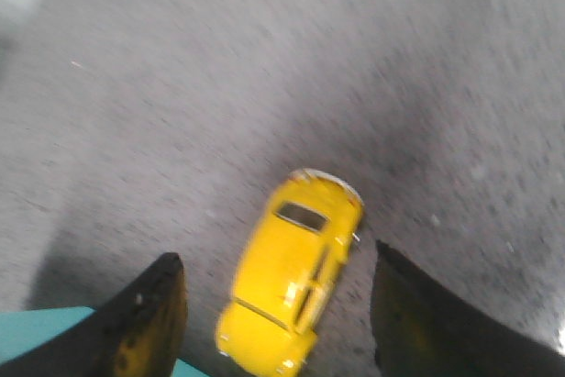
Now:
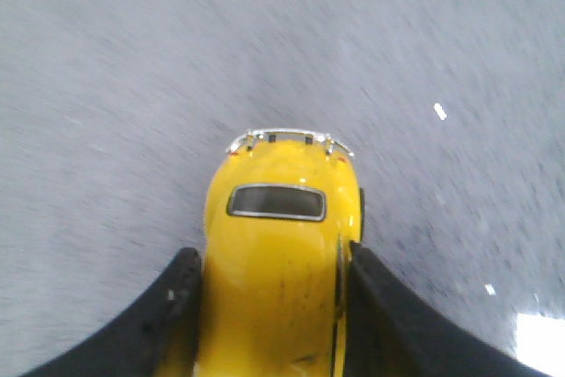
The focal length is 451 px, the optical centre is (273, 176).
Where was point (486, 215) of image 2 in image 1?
[487, 159]
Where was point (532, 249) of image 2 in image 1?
[521, 202]
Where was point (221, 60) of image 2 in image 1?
out of view
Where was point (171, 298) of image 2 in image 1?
on the gripper
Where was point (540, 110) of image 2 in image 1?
out of view
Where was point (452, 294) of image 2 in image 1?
[428, 226]
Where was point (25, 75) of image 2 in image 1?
out of view
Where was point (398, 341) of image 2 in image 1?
on the gripper
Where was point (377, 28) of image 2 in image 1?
out of view
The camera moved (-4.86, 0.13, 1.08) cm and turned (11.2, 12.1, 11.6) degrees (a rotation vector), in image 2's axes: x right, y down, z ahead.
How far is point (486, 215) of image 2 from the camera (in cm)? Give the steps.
Same point in image 1: (487, 159)
Lens distortion: small
Corrected for the turn = (487, 159) rotated by (-11.2, -12.1, -11.6) degrees = (382, 215)
Disparity in x = 382 − 486 = -104 px
Pixels from centre = 382 − 273 = 109 px
Depth = (focal length × move right − pixels from centre × move ahead) ÷ disparity = (451 × (-4.86) − 109 × 1.08) ÷ (-104) = (-2191.86 − 117.72) ÷ (-104) = -2309.58 ÷ (-104) = 22.2 cm
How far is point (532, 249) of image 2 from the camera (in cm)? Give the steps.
Same point in image 1: (521, 202)
Lens distortion: small
Corrected for the turn = (521, 202) rotated by (-11.2, -12.1, -11.6) degrees = (421, 247)
Disparity in x = 421 − 532 = -111 px
Pixels from centre = 421 − 273 = 148 px
Depth = (focal length × move right − pixels from centre × move ahead) ÷ disparity = (451 × (-4.86) − 148 × 1.08) ÷ (-111) = (-2191.86 − 159.84) ÷ (-111) = -2351.7 ÷ (-111) = 21.2 cm
